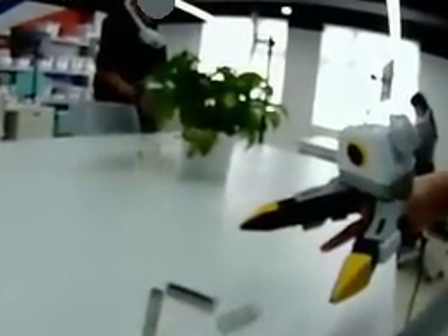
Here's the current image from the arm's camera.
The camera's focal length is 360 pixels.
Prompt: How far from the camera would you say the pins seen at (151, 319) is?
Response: 26.4 cm.

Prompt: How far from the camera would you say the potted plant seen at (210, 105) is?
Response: 92.2 cm.

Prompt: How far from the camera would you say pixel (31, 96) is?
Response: 365.0 cm.

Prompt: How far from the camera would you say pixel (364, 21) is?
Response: 472.6 cm.

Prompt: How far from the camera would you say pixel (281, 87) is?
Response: 532.2 cm.

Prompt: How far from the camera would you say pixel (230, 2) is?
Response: 551.7 cm.

